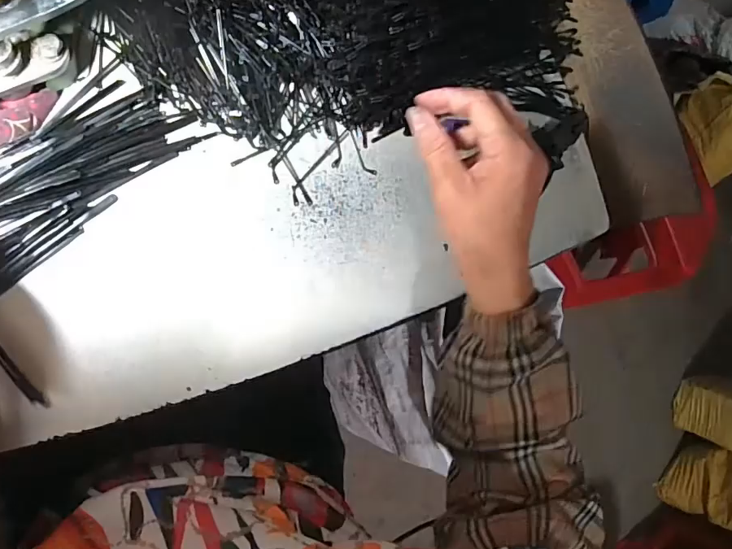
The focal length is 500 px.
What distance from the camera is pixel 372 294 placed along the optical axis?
1.153ft

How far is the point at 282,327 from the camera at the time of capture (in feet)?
1.045

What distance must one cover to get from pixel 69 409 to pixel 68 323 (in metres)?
0.055

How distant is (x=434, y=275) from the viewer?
0.371m

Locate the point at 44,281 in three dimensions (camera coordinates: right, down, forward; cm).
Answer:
(-19.3, 0.5, 25.7)

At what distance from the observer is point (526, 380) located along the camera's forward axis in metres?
0.302

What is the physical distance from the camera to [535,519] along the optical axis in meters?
0.283

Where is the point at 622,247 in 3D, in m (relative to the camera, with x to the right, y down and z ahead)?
(0.893, -0.083, 1.552)

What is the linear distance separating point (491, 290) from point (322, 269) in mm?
114

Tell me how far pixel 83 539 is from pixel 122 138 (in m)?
0.276

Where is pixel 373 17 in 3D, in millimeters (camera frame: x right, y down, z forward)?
(14, -181, 324)

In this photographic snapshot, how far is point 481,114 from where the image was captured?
286mm

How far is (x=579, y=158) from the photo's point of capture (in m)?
0.468

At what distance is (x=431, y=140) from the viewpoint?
310 mm

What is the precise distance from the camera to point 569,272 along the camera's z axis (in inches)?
52.55
